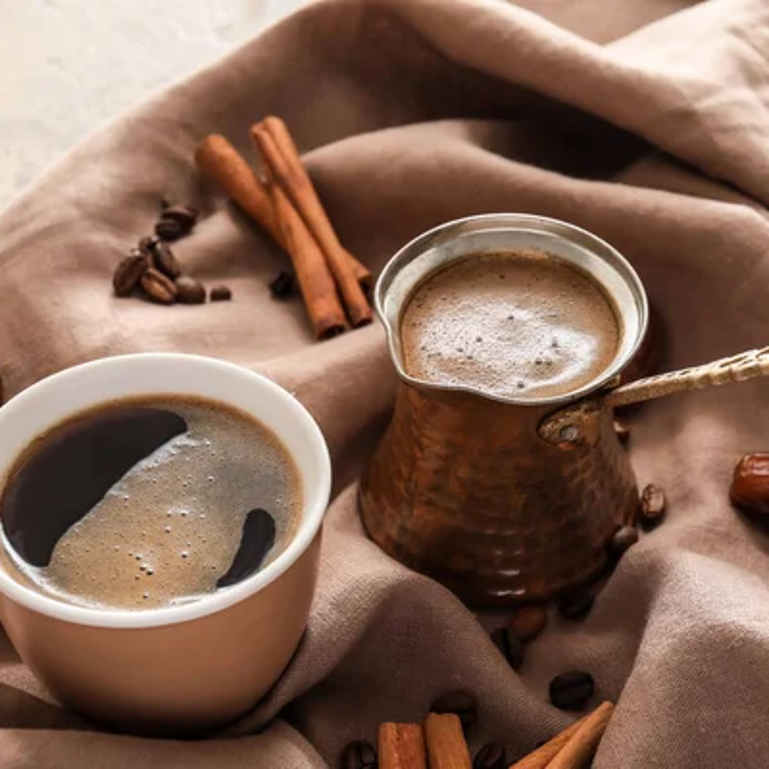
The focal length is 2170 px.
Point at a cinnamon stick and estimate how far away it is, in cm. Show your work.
Location: (314, 220)
Opposite edges: (260, 124), (370, 322)
Apparent size = √((370 - 260)² + (322 - 124)²) = 227 px
Real size ≈ 7.1 cm
Distance from the camera = focal length · real size / apparent size = 2170 · 7.1 / 227 = 67.9 cm
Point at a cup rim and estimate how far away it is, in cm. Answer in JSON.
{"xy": [160, 614], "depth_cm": 50.1}
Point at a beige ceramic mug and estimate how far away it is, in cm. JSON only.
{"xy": [118, 643], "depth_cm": 50.6}
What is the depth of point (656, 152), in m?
0.68
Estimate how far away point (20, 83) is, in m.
0.79
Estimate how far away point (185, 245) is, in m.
0.68
